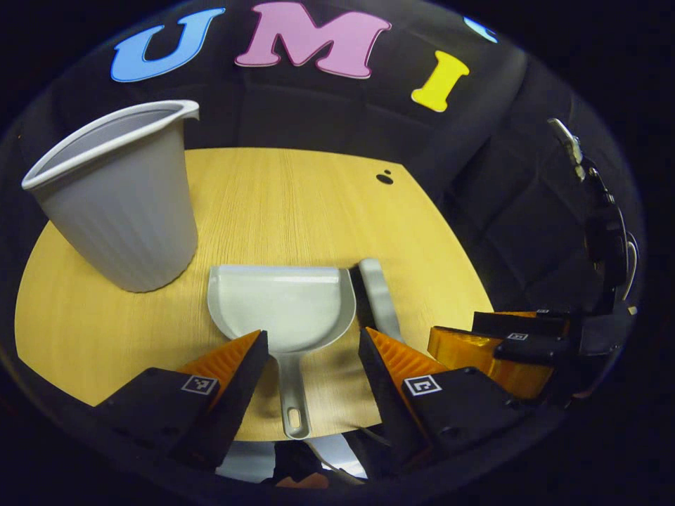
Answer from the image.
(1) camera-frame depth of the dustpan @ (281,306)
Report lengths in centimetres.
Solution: Roughly 24.8 cm from the viewpoint.
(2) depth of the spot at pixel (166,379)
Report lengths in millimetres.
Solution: Roughly 59 mm.
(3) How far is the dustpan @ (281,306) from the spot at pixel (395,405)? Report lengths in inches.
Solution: approx 7.8 in
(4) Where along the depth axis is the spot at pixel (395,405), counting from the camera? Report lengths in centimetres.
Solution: Depth: 7.3 cm.
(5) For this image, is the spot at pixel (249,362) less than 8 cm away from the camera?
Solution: No.
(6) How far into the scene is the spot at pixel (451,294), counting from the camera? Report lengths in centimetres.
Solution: I'd estimate 35.1 cm.
